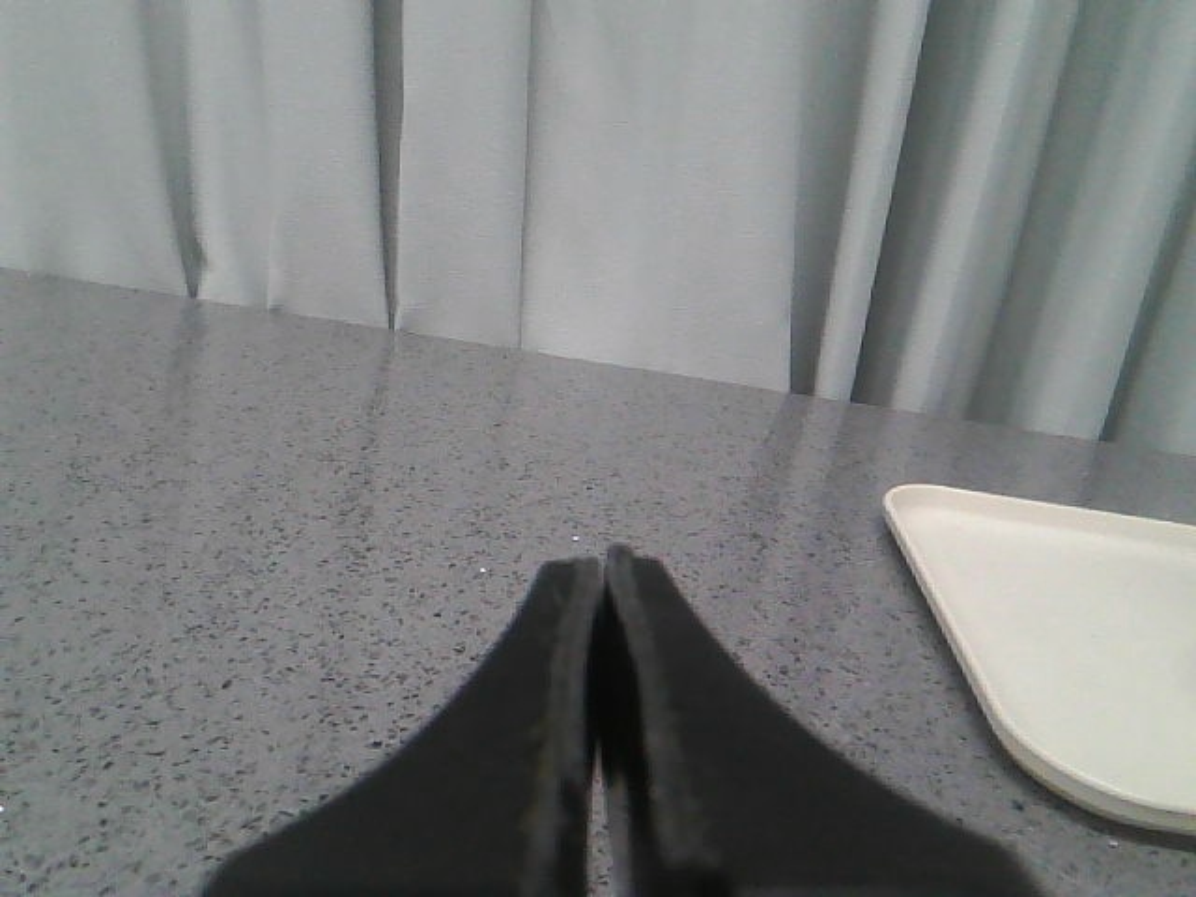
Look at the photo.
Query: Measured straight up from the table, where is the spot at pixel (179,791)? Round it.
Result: 0 cm.
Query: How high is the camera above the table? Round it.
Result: 17 cm.
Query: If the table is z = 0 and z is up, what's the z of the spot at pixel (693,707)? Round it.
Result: 12 cm.
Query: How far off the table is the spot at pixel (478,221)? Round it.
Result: 8 cm.
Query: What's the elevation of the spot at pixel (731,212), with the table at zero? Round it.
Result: 11 cm.
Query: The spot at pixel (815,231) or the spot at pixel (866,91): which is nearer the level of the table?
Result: The spot at pixel (815,231).
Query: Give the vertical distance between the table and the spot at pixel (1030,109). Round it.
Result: 20 cm.
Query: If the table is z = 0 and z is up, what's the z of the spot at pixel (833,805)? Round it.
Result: 12 cm.
